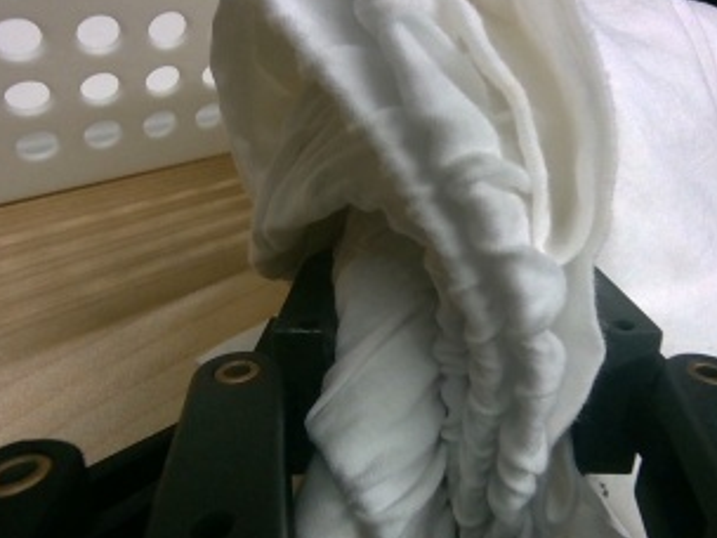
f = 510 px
> What margin of depth does the point at 116,130 have over the white cloth seen at 510,225 (m)?
0.08 m
> the depth at the point at 227,300 (m)?
0.15 m
> Is the camera more than 0.1 m away from the point at 689,355? Yes or no?
no
